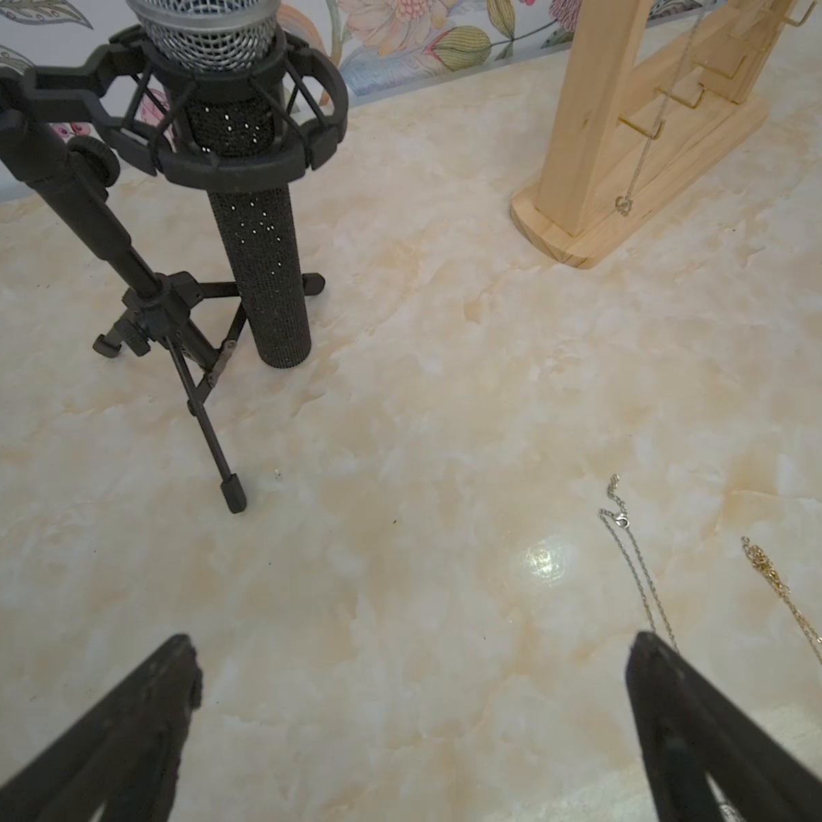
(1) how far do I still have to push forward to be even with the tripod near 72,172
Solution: Around 15.0cm.
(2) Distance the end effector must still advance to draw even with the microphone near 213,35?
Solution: Around 12.5cm.
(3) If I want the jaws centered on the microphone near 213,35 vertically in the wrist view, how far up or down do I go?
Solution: 12.0cm up.
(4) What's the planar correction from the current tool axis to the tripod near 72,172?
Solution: 14.3cm left; 8.1cm up.
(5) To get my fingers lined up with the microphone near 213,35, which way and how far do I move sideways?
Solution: 6.7cm left.
